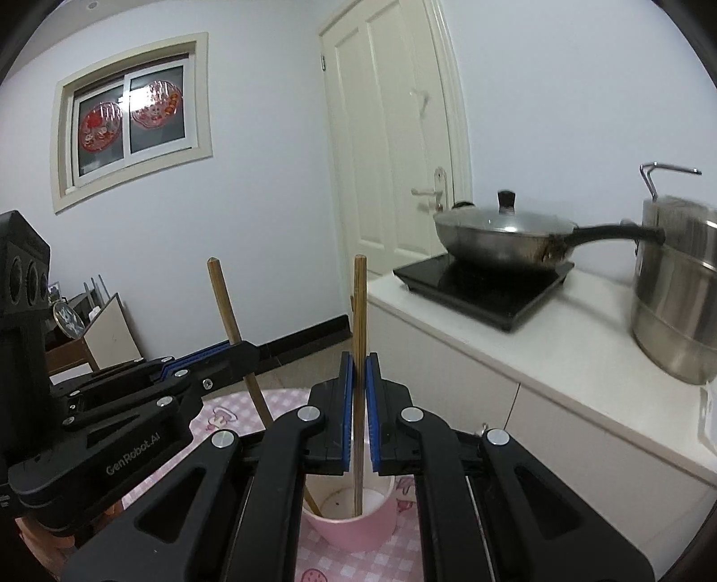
1. What's the z-distance of the surface at (471,169) from the camera?
0.77 meters
2. What's the z-distance of the surface at (546,139) from the camera?
0.52 meters
3. What's the z-distance of the surface at (308,303) from the camera?
1.74 meters
4. What's the z-distance of the surface at (280,233) from the camera?
1.52 meters
5. What's the z-distance of the surface at (285,259) from the camera?
1.58 meters
